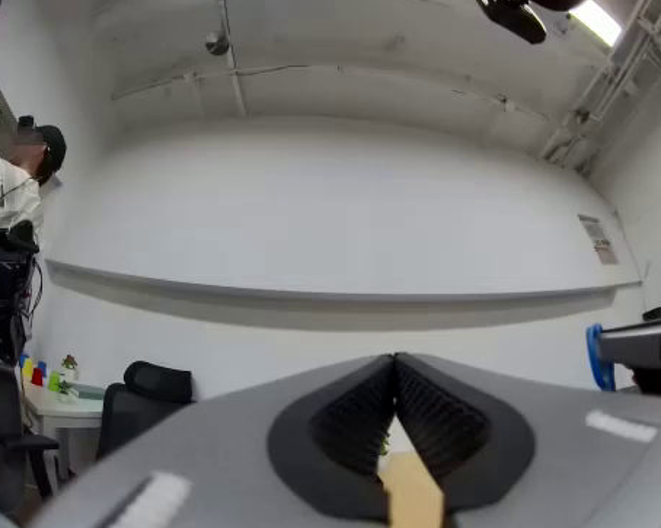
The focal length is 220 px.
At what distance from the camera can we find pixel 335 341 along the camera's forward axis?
1049mm

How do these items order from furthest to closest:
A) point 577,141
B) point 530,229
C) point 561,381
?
point 577,141 > point 530,229 > point 561,381

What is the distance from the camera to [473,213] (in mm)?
1166

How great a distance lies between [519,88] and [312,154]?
200.7 cm

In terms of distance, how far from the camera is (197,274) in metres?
1.068

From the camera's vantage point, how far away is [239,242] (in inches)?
44.86

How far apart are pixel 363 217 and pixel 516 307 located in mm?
1091

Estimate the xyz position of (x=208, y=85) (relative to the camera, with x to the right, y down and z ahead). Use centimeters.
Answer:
(-112.1, -146.5, 149.4)

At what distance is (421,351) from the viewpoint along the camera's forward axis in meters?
0.988

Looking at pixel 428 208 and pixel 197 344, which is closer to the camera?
pixel 197 344

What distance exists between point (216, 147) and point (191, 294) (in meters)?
1.124

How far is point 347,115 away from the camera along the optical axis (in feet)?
5.542

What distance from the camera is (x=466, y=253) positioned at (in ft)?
3.393

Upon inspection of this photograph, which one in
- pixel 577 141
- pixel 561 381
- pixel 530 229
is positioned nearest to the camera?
pixel 561 381

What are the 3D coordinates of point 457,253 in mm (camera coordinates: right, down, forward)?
(675, -49, 1038)

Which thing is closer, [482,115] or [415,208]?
[415,208]

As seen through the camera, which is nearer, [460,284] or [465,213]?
[460,284]

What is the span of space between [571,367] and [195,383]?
214.2cm

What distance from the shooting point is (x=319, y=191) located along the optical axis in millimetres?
1280

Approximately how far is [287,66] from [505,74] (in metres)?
1.859

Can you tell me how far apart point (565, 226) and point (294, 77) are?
2497mm

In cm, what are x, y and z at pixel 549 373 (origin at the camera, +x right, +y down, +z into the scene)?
(122.8, 69.1, 81.5)

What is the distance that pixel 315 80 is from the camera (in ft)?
4.731
